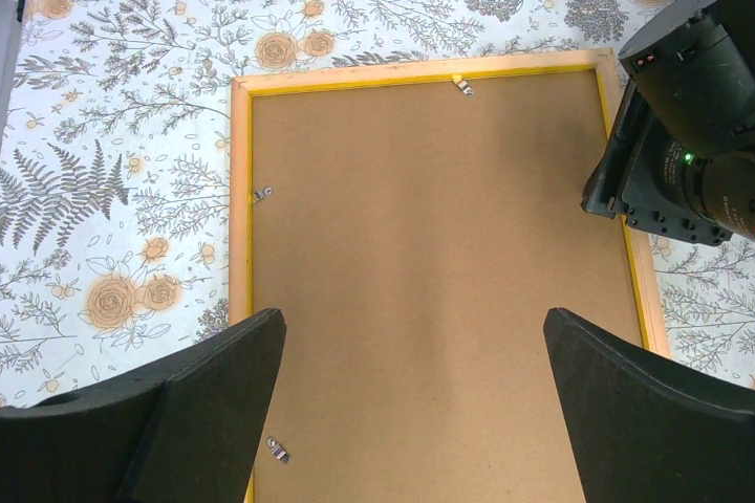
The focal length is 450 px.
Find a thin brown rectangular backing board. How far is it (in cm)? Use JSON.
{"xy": [426, 236], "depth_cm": 37.8}
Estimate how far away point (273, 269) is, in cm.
37.4
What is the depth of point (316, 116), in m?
0.402
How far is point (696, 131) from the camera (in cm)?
17.9
